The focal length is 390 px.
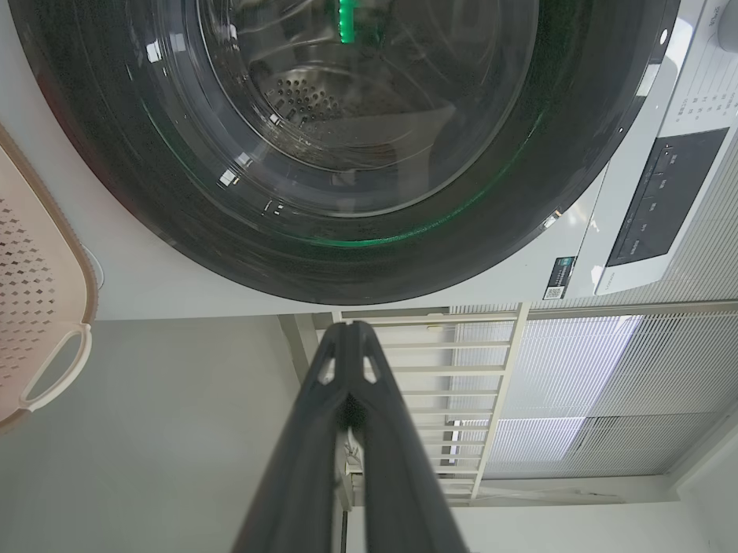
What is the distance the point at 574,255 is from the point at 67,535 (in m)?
0.775

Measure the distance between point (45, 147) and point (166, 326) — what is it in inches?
21.32

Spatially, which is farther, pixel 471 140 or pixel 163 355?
pixel 163 355

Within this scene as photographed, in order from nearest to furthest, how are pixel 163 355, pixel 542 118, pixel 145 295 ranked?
pixel 542 118 < pixel 145 295 < pixel 163 355

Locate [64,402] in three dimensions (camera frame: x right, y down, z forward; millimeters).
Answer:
(-443, 185, 528)

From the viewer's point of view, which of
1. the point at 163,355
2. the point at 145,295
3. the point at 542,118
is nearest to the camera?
the point at 542,118

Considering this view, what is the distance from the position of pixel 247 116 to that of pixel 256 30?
7.6 centimetres

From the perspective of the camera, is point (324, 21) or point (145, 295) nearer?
point (324, 21)

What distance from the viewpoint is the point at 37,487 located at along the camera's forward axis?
47.2 cm

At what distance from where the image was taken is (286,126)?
1.244 feet

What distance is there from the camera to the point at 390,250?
39.4 cm

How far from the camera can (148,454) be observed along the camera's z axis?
0.719 metres

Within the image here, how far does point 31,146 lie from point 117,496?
0.583m

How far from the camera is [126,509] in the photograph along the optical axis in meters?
0.646

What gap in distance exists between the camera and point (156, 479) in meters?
0.739

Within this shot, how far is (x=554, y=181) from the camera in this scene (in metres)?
0.343

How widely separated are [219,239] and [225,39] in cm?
18.3

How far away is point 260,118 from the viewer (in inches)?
14.66

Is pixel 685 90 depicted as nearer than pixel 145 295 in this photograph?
Yes

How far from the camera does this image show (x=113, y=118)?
0.986 feet

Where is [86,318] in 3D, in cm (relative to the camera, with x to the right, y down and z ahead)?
(-31.7, 4.8, 41.2)

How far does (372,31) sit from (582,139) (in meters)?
0.201

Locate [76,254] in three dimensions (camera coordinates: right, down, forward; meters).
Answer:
(-0.327, -0.024, 0.408)
